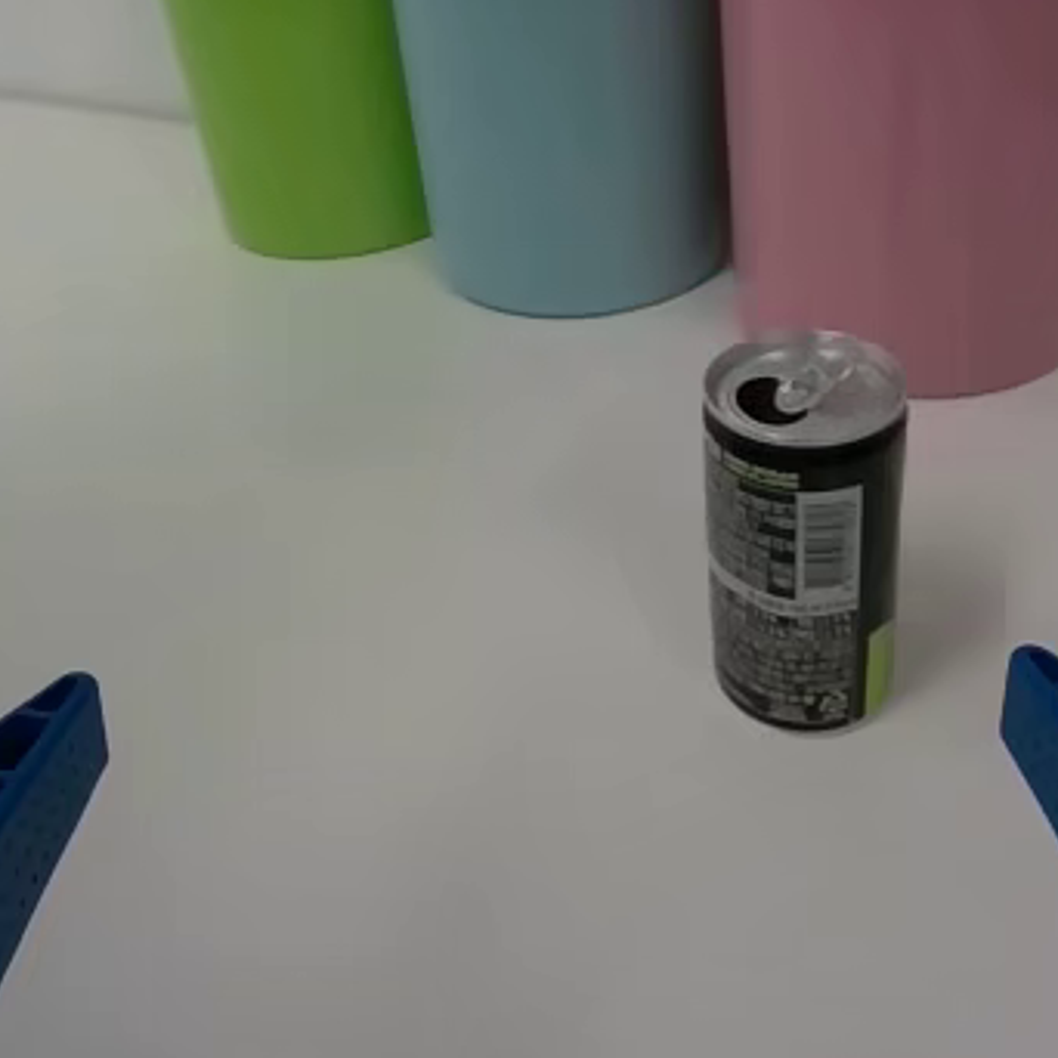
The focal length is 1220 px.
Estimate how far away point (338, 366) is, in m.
0.55
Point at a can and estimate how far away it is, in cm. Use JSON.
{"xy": [805, 462], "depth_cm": 29.5}
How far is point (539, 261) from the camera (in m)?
0.55
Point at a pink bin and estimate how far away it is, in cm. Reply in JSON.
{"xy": [929, 17], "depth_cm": 40.3}
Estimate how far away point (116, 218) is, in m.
0.73
